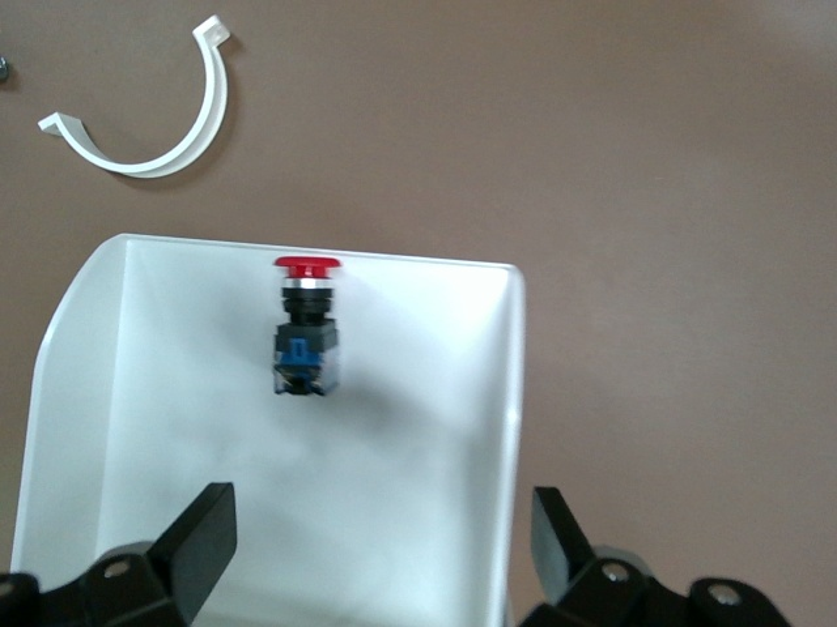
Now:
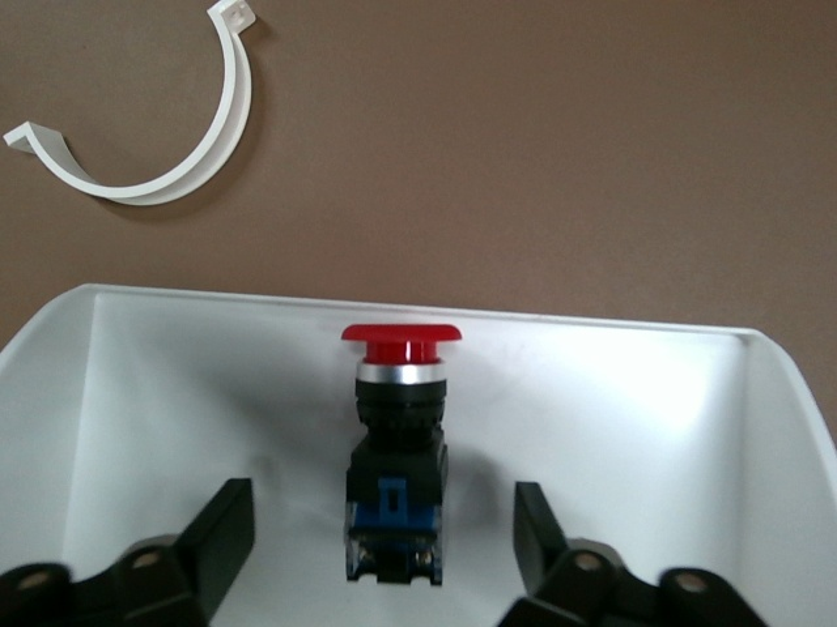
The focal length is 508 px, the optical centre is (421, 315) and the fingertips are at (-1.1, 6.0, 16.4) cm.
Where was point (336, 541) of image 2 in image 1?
[269, 373]
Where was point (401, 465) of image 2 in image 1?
[303, 332]
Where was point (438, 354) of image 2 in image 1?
[328, 274]
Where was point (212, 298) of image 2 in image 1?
[202, 243]
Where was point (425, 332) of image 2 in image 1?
[320, 261]
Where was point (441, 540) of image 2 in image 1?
[324, 372]
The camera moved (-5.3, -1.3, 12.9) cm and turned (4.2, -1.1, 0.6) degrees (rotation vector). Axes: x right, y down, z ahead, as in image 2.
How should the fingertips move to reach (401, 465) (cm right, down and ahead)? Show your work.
Same point in image 1: (303, 332)
Lens distortion: small
Corrected for the turn = (303, 332) rotated by (-4.2, 1.1, -0.6) degrees = (313, 370)
Disparity in y = 370 - 465 = -95 px
Pixels from centre = 370 - 315 = 55 px
Depth = (focal length * move down - pixels from centre * move ahead) / disparity = (508 * (-1.3) - 55 * 12.9) / (-95) = (-660.4 - 709.5) / (-95) = -1369.9 / (-95) = 14.4 cm
Right of the camera = (x - centre x) * depth / focal length = (401 - 421) * 14.4 / 508 = -0.6 cm
Down from the camera = (y - centre y) * depth / focal length = (465 - 315) * 14.4 / 508 = 4.3 cm
From the fingertips = (right, down, depth) - fingertips = (-0.6, 4.3, 14.4) - (-1.1, 6.0, 16.4) = (0.5, -1.7, -2.0) cm
Would closing now pinch that exact spot? no
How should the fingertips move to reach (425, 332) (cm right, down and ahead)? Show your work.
Same point in image 1: (320, 261)
Lens distortion: small
Corrected for the turn = (320, 261) rotated by (-4.2, 1.1, -0.6) degrees = (330, 300)
Disparity in x = 330 - 425 = -95 px
Pixels from centre = 330 - 421 = -91 px
Depth = (focal length * move right - pixels from centre * move ahead) / disparity = (508 * (-5.3) - (-91) * 12.9) / (-95) = (-2692.4 - (-1173.9)) / (-95) = -1518.5 / (-95) = 16.0 cm
Right of the camera = (x - centre x) * depth / focal length = (425 - 421) * 16.0 / 508 = 0.1 cm
Down from the camera = (y - centre y) * depth / focal length = (332 - 315) * 16.0 / 508 = 0.5 cm
From the fingertips = (right, down, depth) - fingertips = (0.1, 0.5, 16.0) - (-1.1, 6.0, 16.4) = (1.2, -5.5, -0.4) cm
Would closing now pinch that exact spot? no
